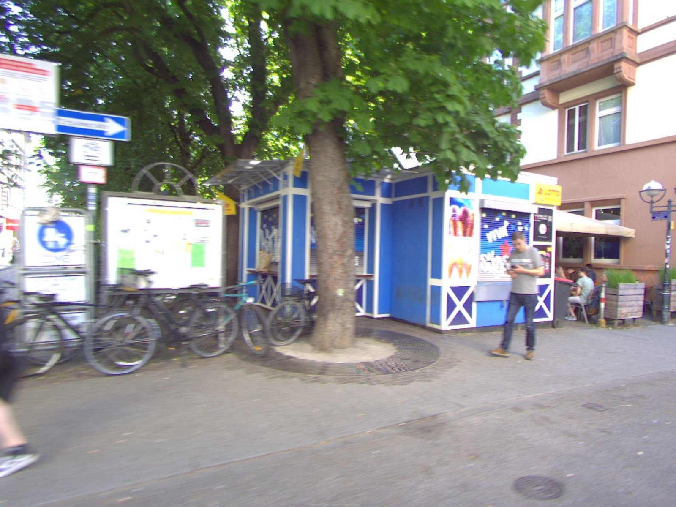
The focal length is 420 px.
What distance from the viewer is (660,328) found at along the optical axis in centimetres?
942

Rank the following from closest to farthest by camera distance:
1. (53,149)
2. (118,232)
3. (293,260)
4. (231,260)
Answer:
(118,232) → (293,260) → (231,260) → (53,149)

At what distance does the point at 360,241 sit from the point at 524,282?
3726 millimetres

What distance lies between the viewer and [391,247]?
878 cm

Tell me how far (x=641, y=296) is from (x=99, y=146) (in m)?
13.0

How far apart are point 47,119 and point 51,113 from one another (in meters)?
0.15

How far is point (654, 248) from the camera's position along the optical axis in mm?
12732

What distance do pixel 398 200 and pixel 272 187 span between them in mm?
2614

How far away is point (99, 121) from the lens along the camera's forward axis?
5.15 metres

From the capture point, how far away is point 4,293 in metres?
2.50

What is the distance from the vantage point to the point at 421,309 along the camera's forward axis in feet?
26.0

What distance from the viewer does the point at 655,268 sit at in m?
11.1

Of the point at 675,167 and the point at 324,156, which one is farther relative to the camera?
the point at 675,167

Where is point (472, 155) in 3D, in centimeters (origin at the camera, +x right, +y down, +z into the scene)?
(173, -120, 535)

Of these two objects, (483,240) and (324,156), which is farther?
(483,240)

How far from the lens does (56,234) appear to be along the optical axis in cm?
486

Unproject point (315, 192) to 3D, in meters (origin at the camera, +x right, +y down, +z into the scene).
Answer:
(-0.33, -0.86, 6.11)

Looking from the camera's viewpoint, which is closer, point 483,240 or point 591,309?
point 483,240

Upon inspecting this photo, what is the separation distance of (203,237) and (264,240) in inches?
175

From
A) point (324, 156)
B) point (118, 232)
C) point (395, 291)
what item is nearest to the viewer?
point (118, 232)

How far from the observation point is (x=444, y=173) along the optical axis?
6983 millimetres

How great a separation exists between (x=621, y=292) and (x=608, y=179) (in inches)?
231

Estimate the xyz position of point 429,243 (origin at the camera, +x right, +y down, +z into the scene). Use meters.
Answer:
(1.72, -0.18, 7.77)
